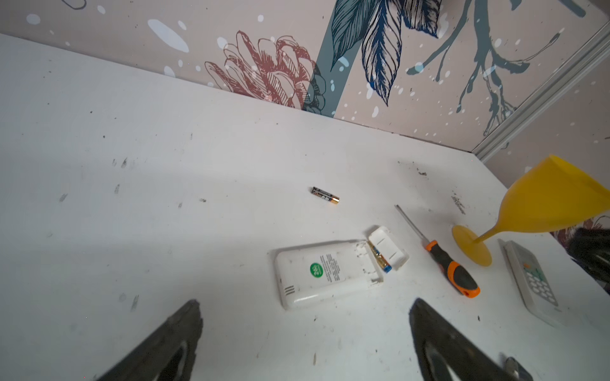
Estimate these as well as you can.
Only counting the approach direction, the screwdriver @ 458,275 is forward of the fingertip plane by 0.148 m.
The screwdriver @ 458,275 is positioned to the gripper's right.
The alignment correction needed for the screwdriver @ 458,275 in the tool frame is 0.217 m right and 0.149 m down.
